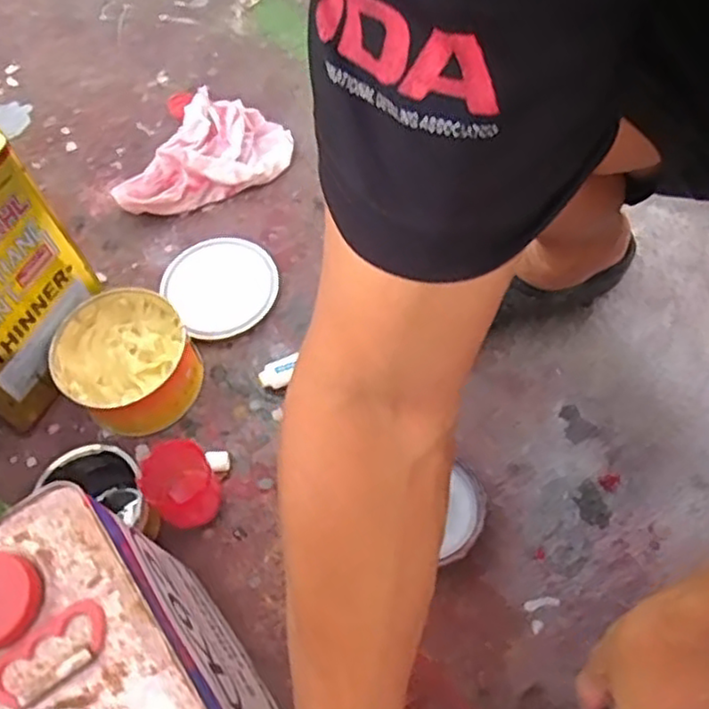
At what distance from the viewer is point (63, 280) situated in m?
0.641

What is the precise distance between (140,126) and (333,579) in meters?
0.713

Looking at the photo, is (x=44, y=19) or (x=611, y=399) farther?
(x=44, y=19)

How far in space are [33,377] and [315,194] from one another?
1.164 feet

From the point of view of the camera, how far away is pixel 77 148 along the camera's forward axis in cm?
86.6

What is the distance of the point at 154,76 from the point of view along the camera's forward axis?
91.4 centimetres

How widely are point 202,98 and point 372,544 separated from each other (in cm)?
65.6

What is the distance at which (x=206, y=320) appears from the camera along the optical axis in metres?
0.711

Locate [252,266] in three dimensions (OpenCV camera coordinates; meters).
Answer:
(-0.108, -0.093, 0.739)

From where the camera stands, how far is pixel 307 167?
815 millimetres

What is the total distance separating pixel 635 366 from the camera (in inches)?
26.81

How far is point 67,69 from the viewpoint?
93.3 cm

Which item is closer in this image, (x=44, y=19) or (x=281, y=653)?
(x=281, y=653)

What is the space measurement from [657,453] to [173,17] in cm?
84.1

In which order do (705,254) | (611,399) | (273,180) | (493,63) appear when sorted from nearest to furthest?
(493,63) < (611,399) < (705,254) < (273,180)

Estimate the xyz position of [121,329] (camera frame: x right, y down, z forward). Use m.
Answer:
(-0.229, -0.025, 0.686)

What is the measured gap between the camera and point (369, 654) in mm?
324

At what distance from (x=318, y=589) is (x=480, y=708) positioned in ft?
1.042

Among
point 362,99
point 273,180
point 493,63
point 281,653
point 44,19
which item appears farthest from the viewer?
point 44,19

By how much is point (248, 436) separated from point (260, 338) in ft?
0.351

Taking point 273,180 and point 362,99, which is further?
point 273,180

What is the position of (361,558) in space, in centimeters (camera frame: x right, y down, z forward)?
(0.3, 9.1, 31.1)

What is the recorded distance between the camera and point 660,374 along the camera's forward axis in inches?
26.63
